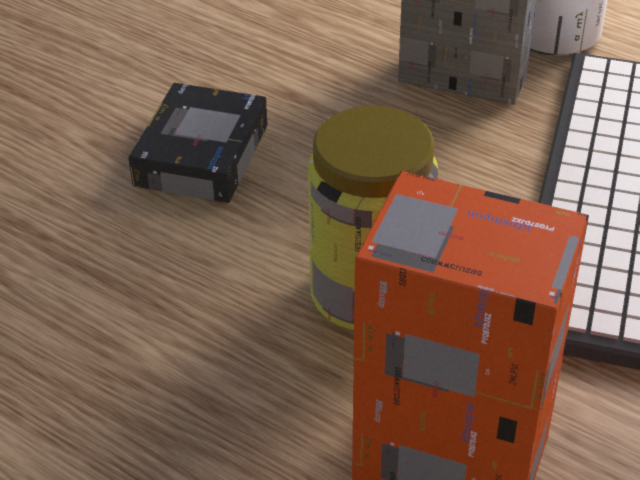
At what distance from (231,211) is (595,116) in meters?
0.269

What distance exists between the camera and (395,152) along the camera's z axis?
680 mm

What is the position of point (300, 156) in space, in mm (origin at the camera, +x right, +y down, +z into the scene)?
(-14, -59, 874)

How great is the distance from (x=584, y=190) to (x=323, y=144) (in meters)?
0.222

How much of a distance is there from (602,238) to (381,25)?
300 millimetres

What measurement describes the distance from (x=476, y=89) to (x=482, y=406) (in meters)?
0.381

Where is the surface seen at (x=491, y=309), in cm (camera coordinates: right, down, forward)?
(7.6, 3.1, 54.5)

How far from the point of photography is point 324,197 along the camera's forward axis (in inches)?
26.97

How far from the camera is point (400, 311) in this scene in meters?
0.568

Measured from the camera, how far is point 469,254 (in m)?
0.556

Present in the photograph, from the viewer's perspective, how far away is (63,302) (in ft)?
2.526

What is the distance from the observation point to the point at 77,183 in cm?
85.4

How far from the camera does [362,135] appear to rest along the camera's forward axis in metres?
0.692

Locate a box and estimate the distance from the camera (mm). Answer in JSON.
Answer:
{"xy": [460, 332], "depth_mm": 562}

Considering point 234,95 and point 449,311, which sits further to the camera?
point 234,95

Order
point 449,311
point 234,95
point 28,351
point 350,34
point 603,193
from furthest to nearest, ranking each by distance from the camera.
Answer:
point 350,34, point 234,95, point 603,193, point 28,351, point 449,311

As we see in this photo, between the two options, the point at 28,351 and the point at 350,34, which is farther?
the point at 350,34

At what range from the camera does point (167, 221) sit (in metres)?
0.824
